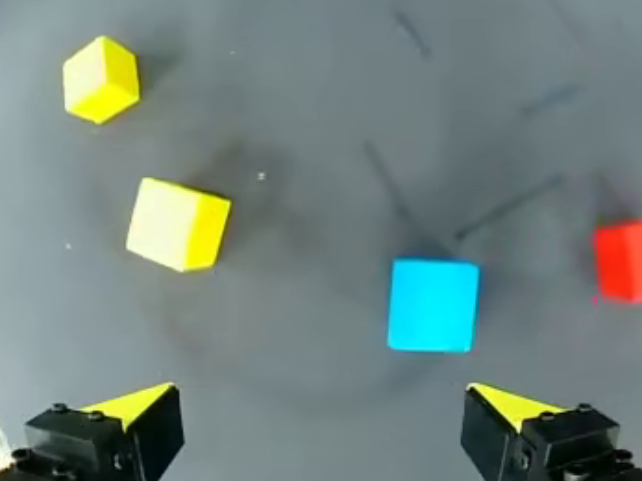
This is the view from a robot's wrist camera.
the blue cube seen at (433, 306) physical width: 32 mm.
